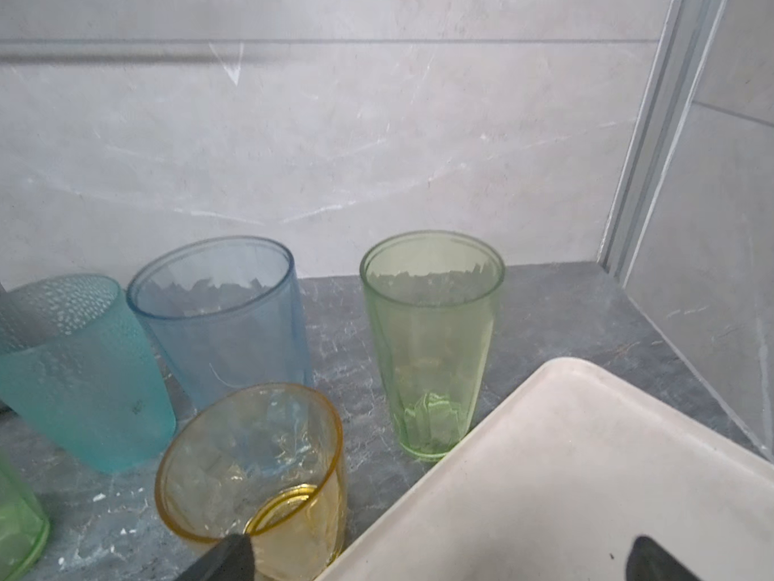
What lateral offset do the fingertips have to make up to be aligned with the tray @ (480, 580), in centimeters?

2.1 cm right or so.

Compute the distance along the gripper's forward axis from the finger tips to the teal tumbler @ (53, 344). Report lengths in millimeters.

Estimated 117 mm.

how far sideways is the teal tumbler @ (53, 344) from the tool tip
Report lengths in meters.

That's 0.211 m left.

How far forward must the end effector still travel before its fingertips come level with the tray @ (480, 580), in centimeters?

Around 7.9 cm to go.

